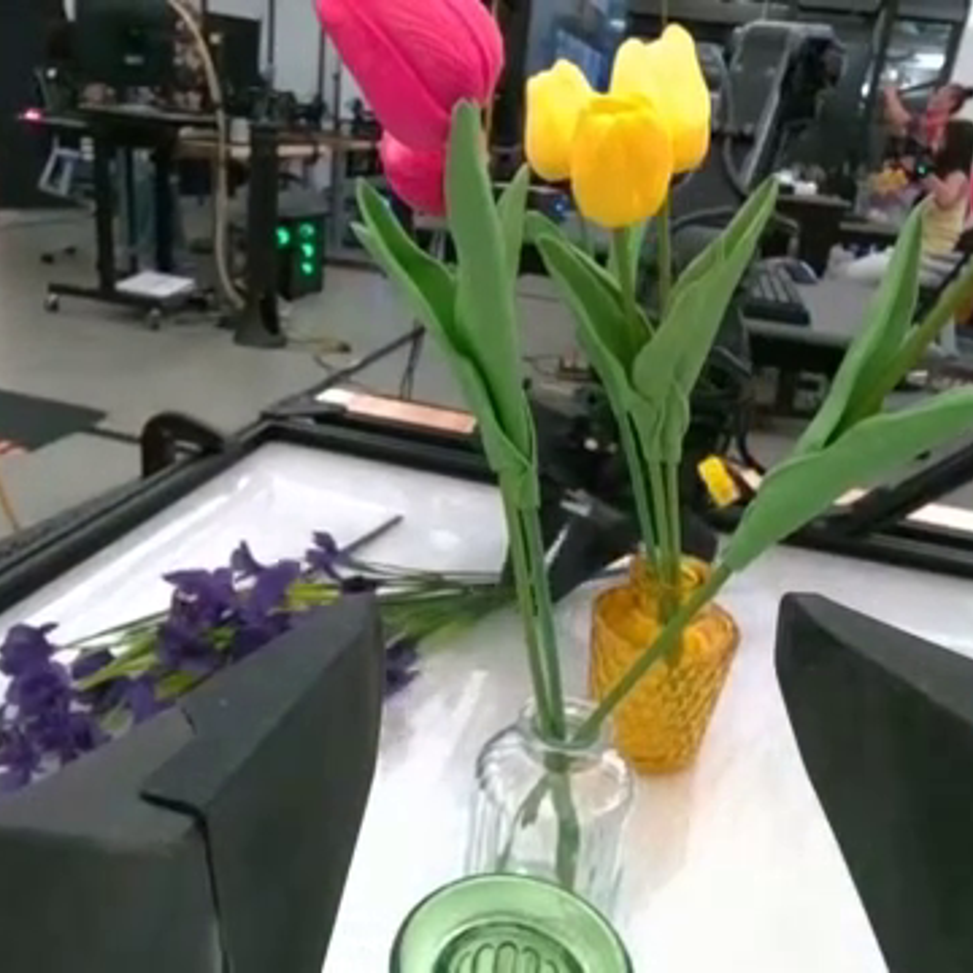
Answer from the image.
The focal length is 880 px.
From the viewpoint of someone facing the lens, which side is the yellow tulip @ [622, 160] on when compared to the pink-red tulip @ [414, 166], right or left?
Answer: Left
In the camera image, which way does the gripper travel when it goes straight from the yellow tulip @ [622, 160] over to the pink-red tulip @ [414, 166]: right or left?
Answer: Left
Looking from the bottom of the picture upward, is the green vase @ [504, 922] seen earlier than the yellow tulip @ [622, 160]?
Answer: Yes
